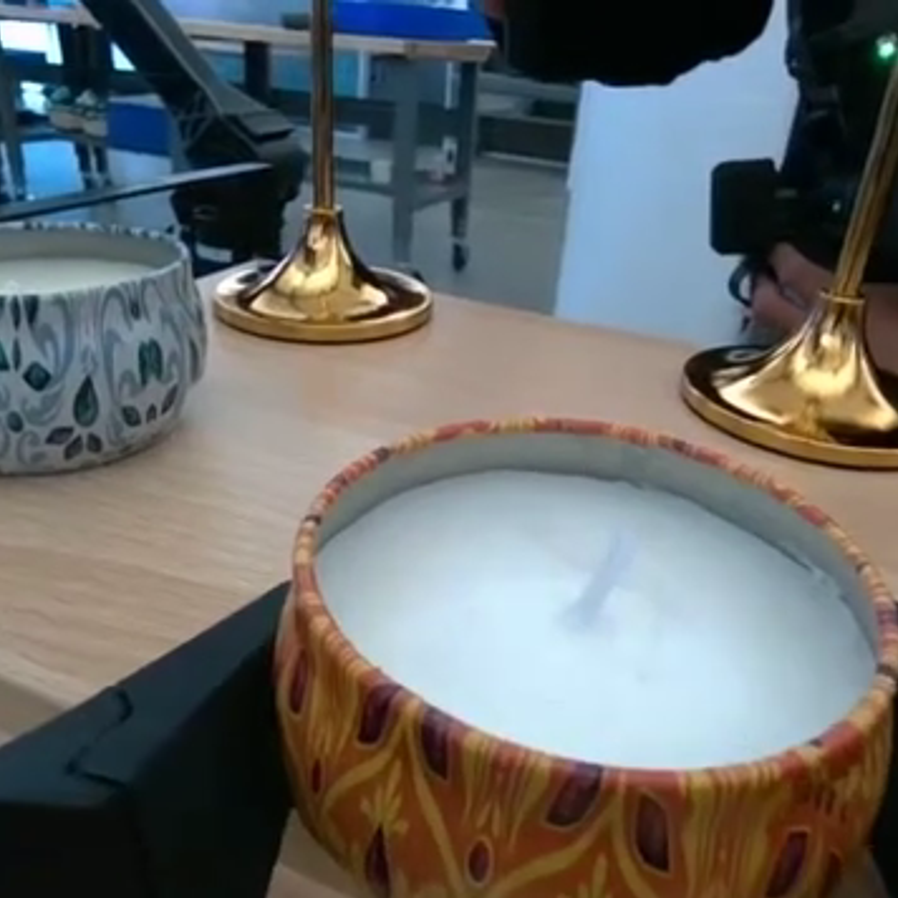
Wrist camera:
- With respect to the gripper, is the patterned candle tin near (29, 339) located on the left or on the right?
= left
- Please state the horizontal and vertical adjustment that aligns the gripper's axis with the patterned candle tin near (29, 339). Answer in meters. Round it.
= left by 0.08 and up by 0.03
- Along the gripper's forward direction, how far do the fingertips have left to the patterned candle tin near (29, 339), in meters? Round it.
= 0.04
